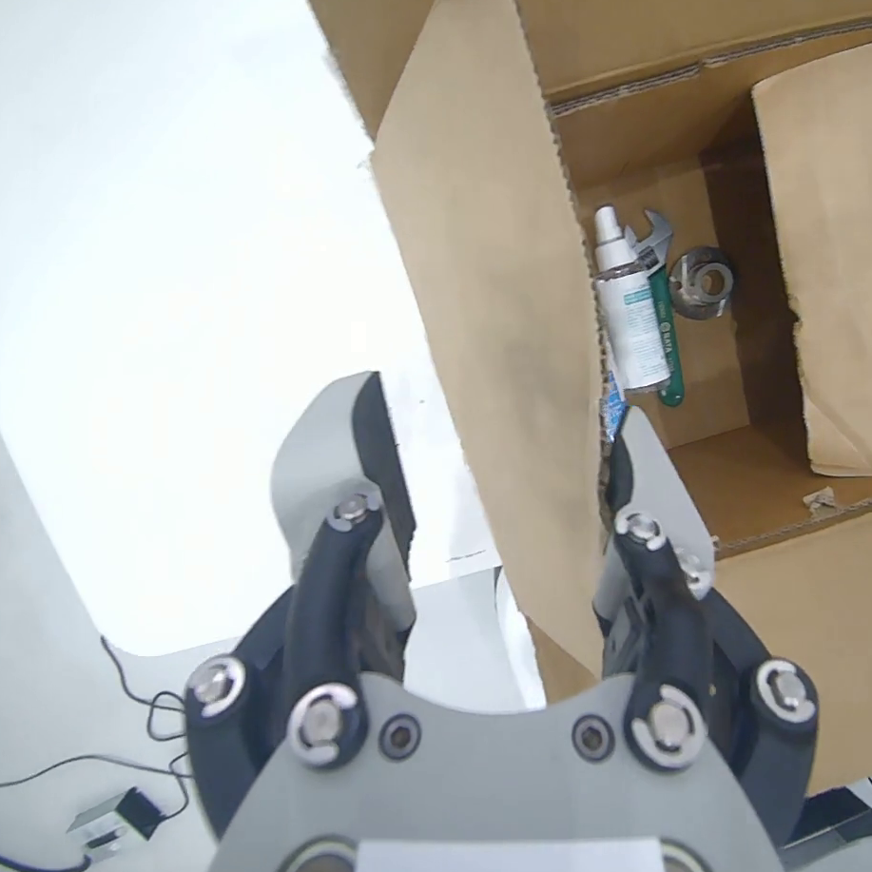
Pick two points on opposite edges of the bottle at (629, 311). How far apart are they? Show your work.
True size ~ 13.6 cm
Edge pixels: (604, 206), (648, 390)
Size in the image = sqrt((648 - 604)**2 + (390 - 206)**2) = 189 px
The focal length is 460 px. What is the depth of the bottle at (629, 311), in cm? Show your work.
Depth = focal length * true size / size in the image = 460 * 13.6 / 189 = 33.1 cm
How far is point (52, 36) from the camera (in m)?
0.311
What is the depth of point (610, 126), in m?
0.232
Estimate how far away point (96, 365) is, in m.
0.340
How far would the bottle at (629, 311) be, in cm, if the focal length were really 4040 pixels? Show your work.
Depth = focal length * true size / size in the image = 4040 * 13.6 / 189 = 290.7 cm
